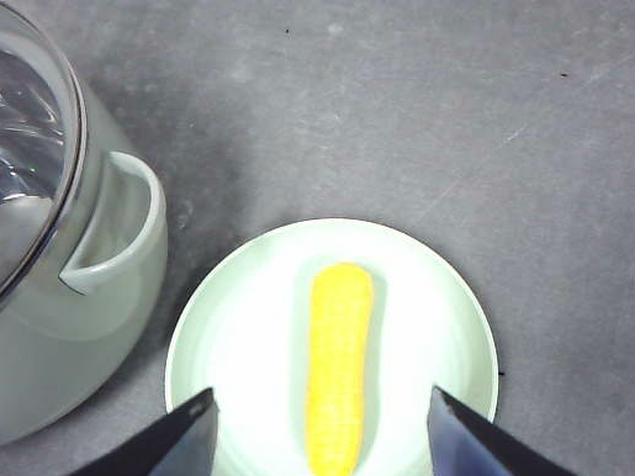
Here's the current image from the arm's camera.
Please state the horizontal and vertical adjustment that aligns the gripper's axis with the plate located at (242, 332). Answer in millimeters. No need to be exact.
54 mm to the left / 84 mm down
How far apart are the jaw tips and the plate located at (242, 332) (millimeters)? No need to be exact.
About 239 mm
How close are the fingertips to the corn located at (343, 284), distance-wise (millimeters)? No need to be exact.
About 206 mm
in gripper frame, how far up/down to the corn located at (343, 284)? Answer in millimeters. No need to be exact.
44 mm down
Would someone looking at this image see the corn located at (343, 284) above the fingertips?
Yes
